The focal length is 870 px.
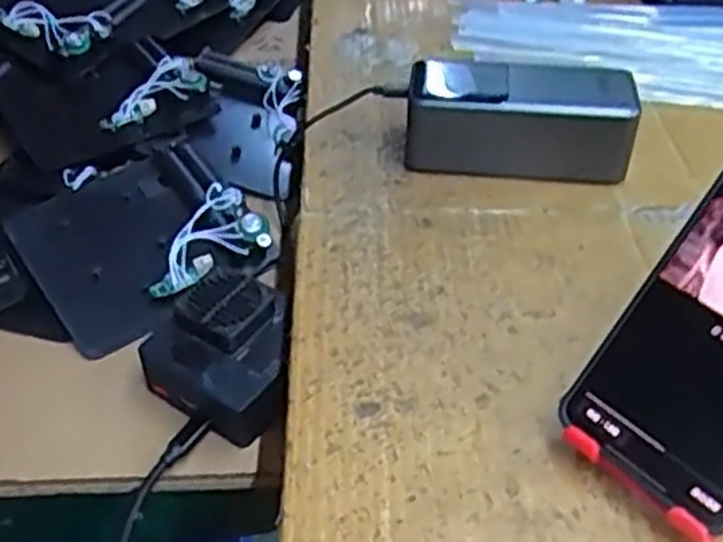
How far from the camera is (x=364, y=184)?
20.16 inches

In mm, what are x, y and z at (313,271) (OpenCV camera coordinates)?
(-25, 0, 452)

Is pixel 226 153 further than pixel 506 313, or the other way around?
pixel 226 153

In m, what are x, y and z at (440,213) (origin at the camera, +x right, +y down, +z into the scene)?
(0.045, -0.032, 0.490)

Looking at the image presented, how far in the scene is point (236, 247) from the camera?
521mm

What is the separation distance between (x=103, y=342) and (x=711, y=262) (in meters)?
0.314

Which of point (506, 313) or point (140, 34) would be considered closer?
point (506, 313)

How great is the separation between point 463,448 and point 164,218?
0.851ft

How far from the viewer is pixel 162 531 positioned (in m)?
0.800

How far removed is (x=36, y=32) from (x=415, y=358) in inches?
16.46

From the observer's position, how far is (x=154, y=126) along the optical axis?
60.2 centimetres

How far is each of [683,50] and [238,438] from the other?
41.2 cm

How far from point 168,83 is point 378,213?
0.702 ft

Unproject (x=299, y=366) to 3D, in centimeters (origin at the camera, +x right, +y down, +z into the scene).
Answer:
(-2.9, 4.5, 40.3)

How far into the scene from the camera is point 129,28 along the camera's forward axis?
677mm

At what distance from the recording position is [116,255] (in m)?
0.515

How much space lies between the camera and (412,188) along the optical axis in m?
0.510

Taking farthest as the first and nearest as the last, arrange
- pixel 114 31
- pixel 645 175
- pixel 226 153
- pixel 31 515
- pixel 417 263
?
pixel 31 515 > pixel 114 31 > pixel 226 153 > pixel 645 175 > pixel 417 263

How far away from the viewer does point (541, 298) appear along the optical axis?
43.9 centimetres

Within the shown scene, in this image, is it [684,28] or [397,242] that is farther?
[684,28]

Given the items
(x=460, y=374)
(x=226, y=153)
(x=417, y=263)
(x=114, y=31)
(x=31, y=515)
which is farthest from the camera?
(x=31, y=515)

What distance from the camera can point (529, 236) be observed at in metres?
0.475

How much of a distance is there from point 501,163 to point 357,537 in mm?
257
